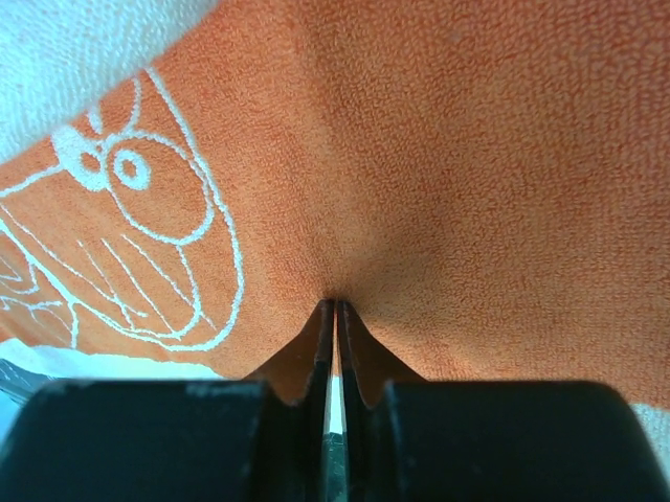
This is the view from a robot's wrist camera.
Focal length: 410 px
### is the point at (x=481, y=118) further away than 50 millimeters from cam
yes

### Need depth of the point at (x=12, y=296) from the camera.
311 millimeters

### Which is more close to camera, the point at (x=165, y=233) or the point at (x=275, y=177)?
the point at (x=275, y=177)

### What's the camera's distance to the point at (x=156, y=355)?
254 millimeters

### farther from camera: the point at (x=392, y=292) than the point at (x=54, y=393)?
yes

### What's the spatial distance between the point at (x=156, y=355) and the point at (x=12, y=296)?
151 millimeters

